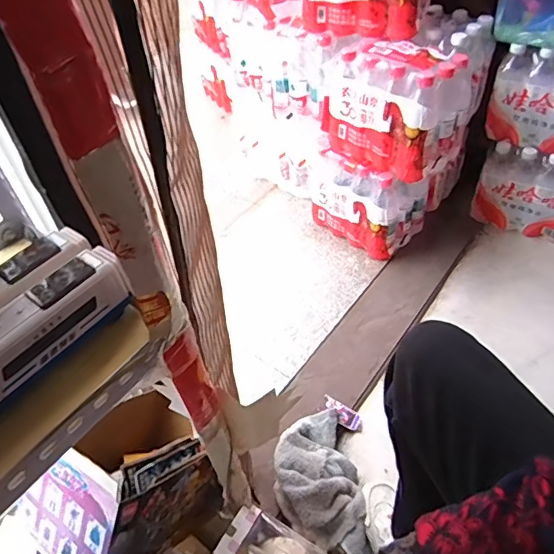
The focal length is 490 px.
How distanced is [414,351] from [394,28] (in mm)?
748

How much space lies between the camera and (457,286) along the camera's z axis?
46.51 inches

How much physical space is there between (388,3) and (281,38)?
0.271 meters

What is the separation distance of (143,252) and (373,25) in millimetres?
882

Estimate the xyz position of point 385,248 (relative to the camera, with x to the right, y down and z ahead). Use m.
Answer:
(0.259, -0.070, 1.163)

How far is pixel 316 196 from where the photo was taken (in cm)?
124.8

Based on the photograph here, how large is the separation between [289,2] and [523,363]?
986 mm

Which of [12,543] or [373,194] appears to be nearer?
[12,543]

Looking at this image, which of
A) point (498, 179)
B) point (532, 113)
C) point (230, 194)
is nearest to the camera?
point (532, 113)

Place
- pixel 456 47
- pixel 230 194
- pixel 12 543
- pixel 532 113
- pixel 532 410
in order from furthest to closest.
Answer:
pixel 230 194
pixel 532 113
pixel 456 47
pixel 12 543
pixel 532 410

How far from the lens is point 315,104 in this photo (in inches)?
44.63

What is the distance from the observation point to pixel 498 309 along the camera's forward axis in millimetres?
1132

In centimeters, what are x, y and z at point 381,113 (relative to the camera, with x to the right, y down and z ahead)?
(21.4, -33.5, 97.2)

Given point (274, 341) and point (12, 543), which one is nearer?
point (12, 543)

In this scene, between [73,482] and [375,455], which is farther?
[375,455]

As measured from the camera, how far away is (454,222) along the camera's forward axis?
4.345 ft

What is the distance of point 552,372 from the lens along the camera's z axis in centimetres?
100.9

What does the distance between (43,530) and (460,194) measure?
3.859ft

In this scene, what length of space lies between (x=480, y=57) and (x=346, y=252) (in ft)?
1.786

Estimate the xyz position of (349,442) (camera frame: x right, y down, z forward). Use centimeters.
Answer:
(13.8, 30.6, 93.8)

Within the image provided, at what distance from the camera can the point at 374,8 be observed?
3.188 ft

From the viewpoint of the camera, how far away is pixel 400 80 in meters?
0.921

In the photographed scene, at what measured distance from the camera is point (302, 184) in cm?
135.2
